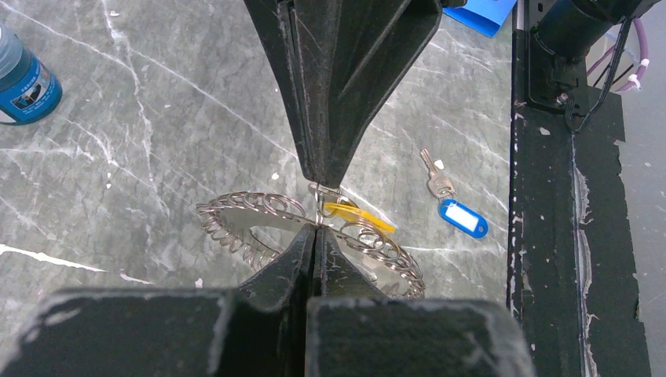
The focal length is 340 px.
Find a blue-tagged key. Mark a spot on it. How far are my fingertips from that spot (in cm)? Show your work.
Where the fingertips would meet: pixel (318, 230), depth ≈ 14.9 cm
Blue-tagged key: pixel (456, 214), depth ≈ 31.3 cm
Ahead = object depth - fingertip depth = 31.3 - 14.9 = 16.4 cm
Right of the fingertips ≈ 12.1 cm
Down from the fingertips ≈ 0.4 cm
Straight-line distance = √(ahead² + right² + down²) = √(16.4² + 12.1² + 0.4²) = 20.4 cm
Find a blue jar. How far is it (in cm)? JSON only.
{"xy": [31, 89], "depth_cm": 29.1}
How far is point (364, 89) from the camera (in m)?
0.127
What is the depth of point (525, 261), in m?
0.304
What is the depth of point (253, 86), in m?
0.350
